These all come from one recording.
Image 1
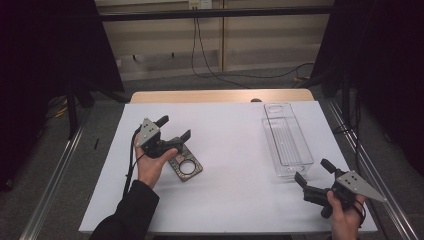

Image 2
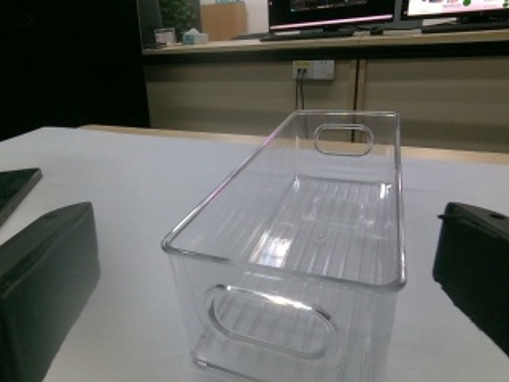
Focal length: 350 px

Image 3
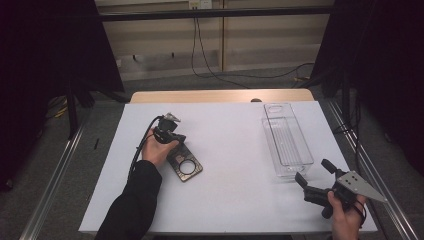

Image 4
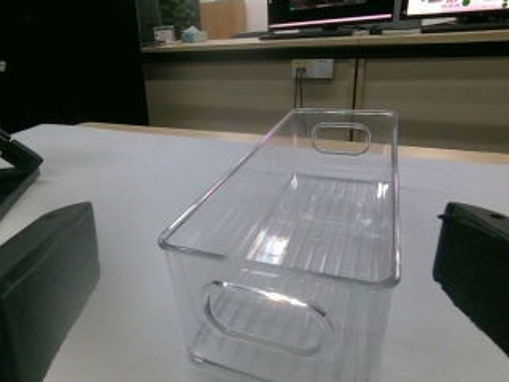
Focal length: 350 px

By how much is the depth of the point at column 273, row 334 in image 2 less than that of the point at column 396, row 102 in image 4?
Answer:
129.3 cm
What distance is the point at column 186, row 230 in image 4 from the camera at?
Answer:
17.5 cm
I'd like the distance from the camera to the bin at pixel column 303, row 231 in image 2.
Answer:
29.3 cm
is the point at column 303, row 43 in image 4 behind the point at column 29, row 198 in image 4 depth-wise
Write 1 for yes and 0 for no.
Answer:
1
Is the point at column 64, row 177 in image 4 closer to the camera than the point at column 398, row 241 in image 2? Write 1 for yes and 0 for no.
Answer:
0
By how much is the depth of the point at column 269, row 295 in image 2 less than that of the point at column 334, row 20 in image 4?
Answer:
155.6 cm
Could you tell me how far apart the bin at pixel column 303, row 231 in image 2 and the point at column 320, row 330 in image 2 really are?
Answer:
14.7 cm
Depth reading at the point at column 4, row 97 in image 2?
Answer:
141.8 cm
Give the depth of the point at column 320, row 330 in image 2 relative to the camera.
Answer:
14.9 cm
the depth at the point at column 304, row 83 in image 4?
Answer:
151.9 cm
